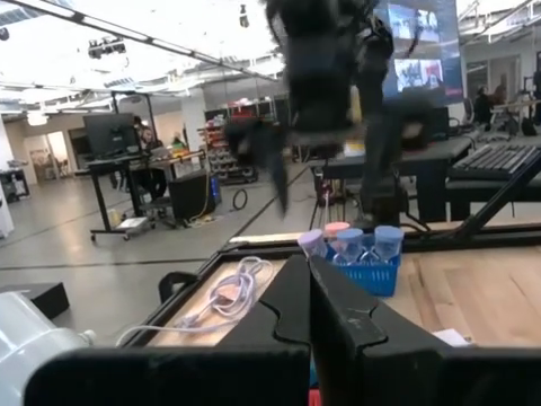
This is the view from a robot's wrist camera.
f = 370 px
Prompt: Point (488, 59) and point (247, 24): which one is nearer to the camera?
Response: point (488, 59)

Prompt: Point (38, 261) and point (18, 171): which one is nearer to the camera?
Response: point (38, 261)

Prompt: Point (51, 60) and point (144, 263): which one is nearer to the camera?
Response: point (144, 263)

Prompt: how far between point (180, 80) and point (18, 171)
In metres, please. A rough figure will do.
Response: 2.7 m

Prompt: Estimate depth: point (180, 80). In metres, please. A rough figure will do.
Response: 5.3 m

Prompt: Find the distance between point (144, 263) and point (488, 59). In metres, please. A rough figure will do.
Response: 4.7 m

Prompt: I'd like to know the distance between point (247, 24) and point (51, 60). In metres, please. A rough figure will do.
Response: 2.8 m

